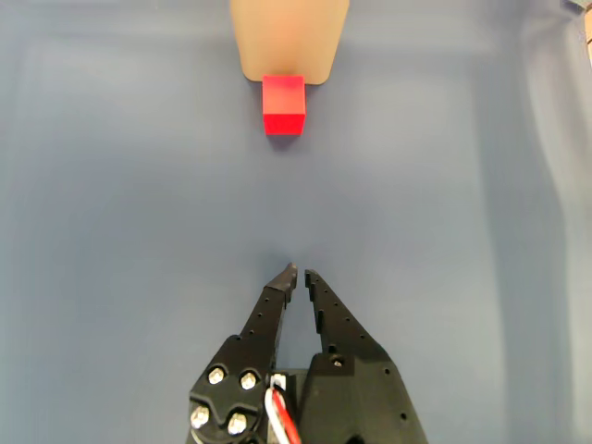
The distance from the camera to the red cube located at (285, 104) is 162 mm.
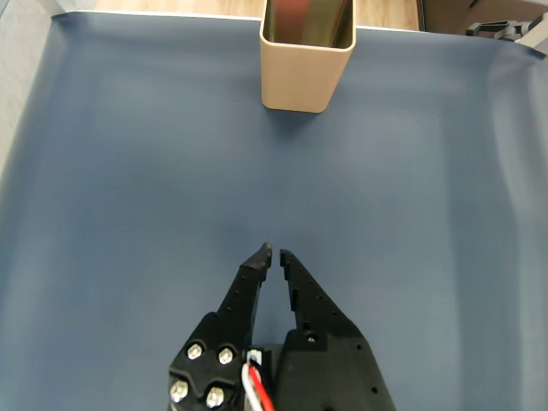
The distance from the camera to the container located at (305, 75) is 199 mm.
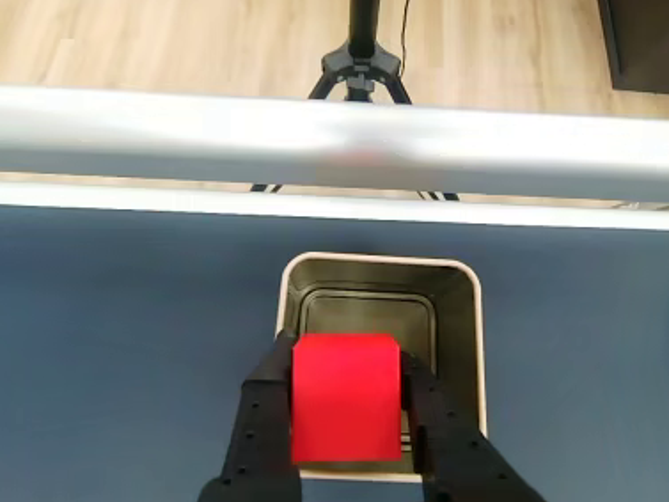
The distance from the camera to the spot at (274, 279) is 248 mm.
